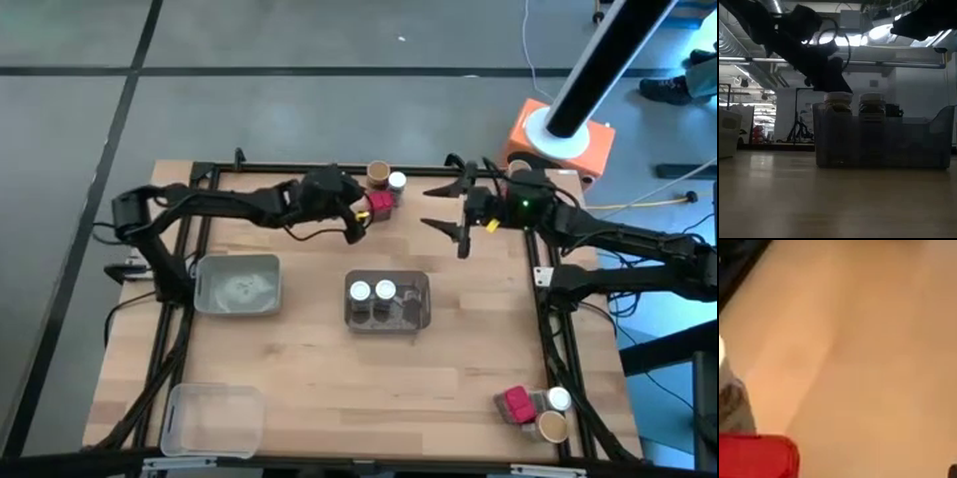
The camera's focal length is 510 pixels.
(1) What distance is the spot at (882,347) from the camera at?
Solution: Looks like 37.5 centimeters.
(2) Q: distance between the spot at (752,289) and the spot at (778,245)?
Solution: Estimated: 6.7 centimeters.
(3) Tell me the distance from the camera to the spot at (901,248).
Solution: Around 46.0 centimeters.
